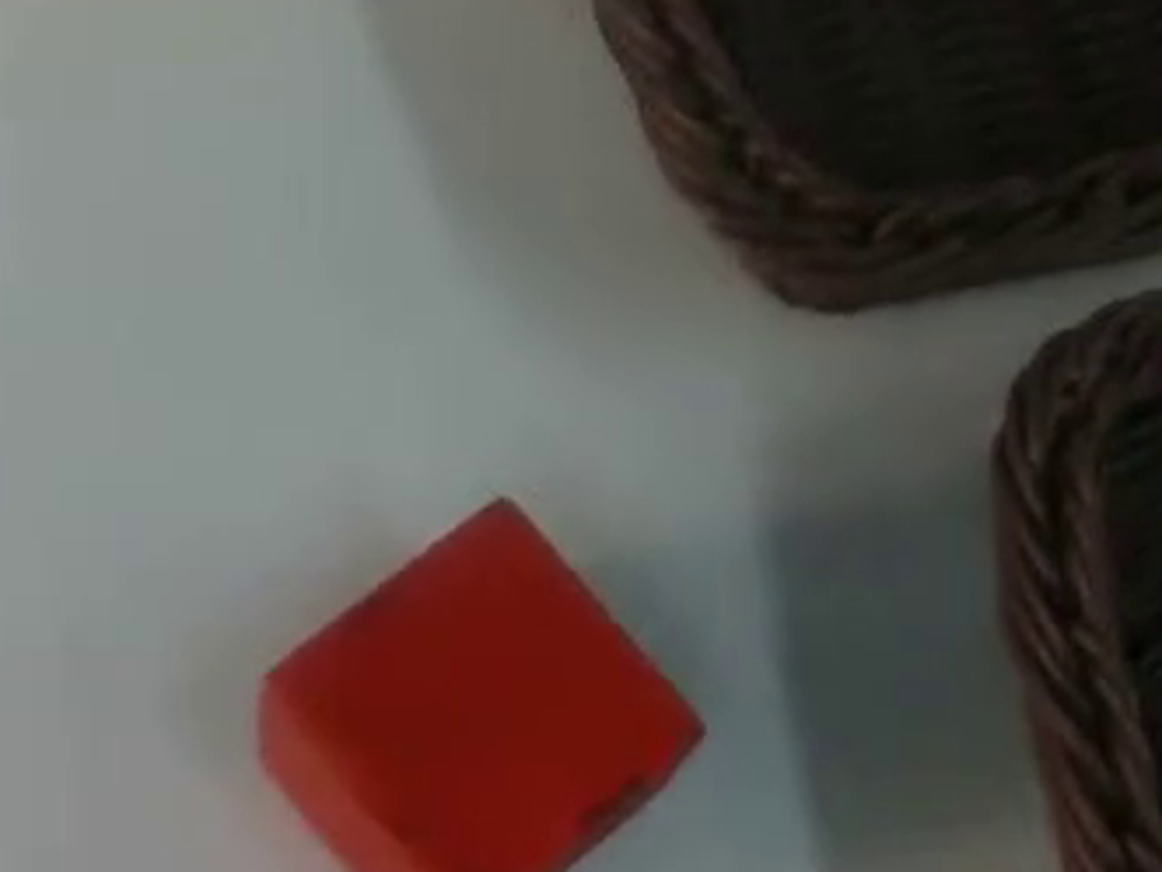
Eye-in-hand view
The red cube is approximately 2.3 inches in width.
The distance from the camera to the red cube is 12.6 inches.
